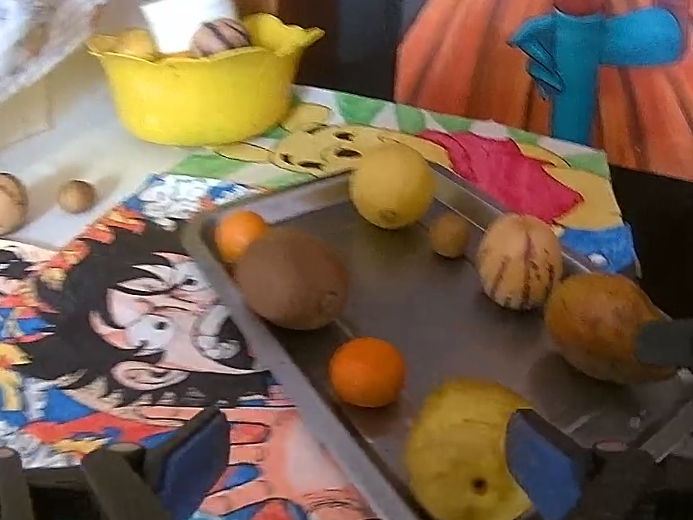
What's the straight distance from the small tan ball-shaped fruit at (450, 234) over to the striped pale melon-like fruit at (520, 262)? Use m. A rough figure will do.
0.07 m
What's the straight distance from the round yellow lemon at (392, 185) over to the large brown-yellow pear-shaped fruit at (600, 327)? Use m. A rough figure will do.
0.17 m
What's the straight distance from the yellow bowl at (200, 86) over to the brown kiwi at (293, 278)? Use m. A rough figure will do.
0.25 m
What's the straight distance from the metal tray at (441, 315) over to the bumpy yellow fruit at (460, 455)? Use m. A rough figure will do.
0.14 m
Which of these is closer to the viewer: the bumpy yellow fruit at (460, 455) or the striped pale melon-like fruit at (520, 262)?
The bumpy yellow fruit
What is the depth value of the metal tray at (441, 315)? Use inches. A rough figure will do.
13 in
